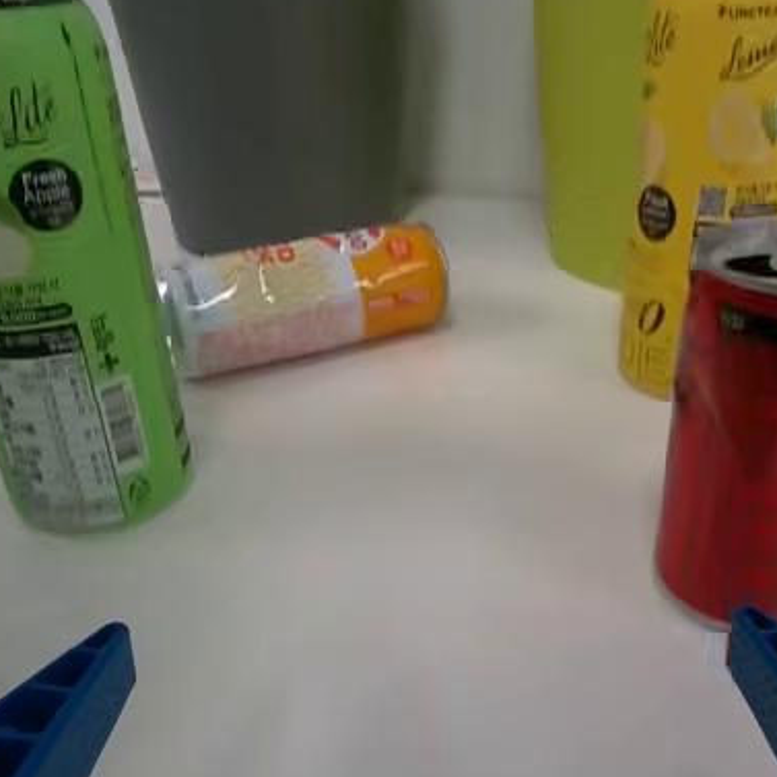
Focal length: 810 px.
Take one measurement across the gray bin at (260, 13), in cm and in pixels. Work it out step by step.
Physical size: about 16.8 cm
Edges: (122, 42), (404, 42)
Apparent size = 404 - 122 = 282 px
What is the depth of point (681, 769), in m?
0.190
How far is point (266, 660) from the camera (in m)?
0.224
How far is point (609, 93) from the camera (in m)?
0.399
